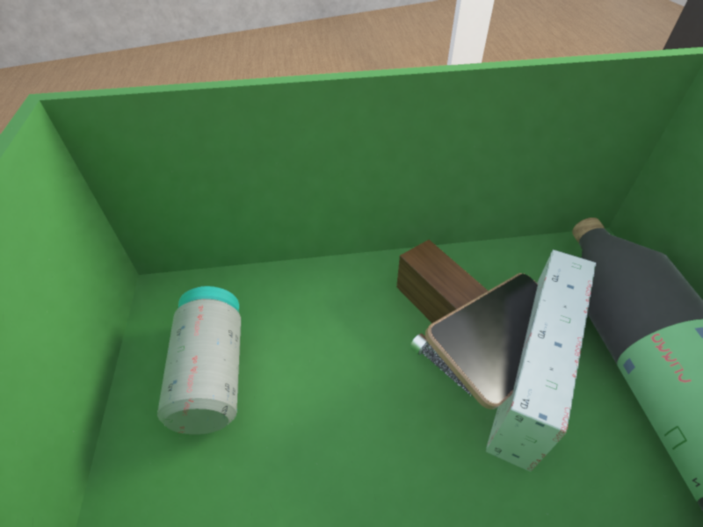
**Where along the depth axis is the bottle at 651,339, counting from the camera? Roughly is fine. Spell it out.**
thirty-seven centimetres

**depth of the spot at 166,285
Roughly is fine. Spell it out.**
fifty-one centimetres

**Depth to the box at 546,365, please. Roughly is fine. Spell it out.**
thirty-four centimetres

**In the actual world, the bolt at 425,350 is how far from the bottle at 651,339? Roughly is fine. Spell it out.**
nineteen centimetres

